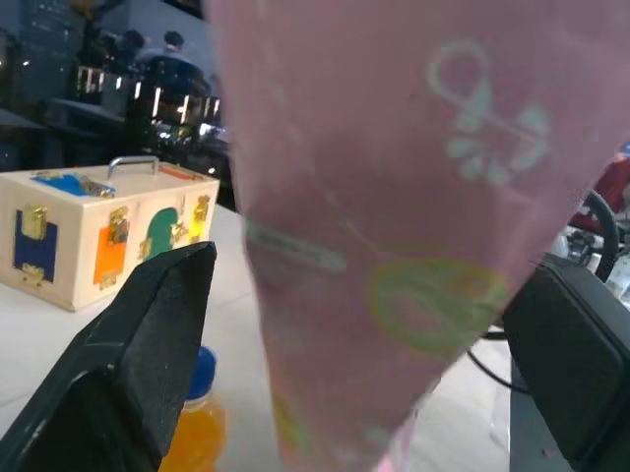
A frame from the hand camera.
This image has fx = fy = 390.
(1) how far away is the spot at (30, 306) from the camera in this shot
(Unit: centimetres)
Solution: about 42.7 centimetres
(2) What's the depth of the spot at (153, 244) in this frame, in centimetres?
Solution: about 49.6 centimetres
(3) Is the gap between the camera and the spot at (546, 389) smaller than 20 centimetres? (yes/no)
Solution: yes
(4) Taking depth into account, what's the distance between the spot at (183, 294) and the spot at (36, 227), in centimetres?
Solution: about 43.3 centimetres
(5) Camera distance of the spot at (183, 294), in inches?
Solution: about 3.2 inches
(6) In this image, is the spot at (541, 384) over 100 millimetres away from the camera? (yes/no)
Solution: no
